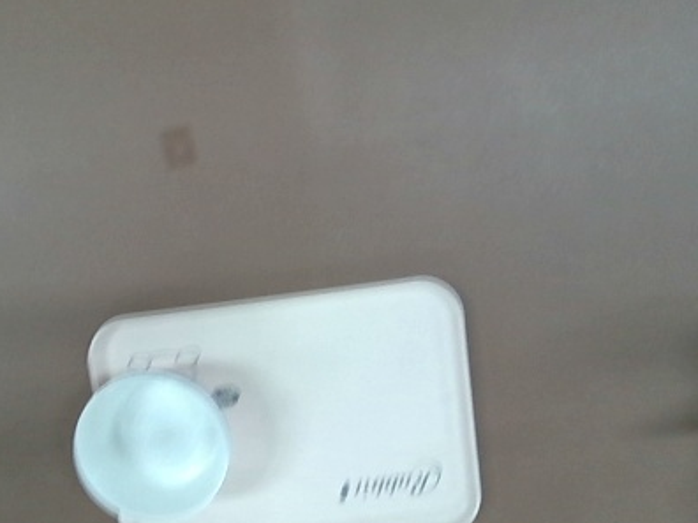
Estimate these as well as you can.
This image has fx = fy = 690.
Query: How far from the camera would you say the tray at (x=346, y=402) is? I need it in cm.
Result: 56.1cm.
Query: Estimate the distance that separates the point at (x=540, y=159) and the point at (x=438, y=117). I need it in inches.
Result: 3.4in.
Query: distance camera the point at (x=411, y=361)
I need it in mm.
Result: 561mm.
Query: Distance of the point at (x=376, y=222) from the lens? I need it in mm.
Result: 550mm.
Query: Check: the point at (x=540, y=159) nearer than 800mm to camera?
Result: Yep.
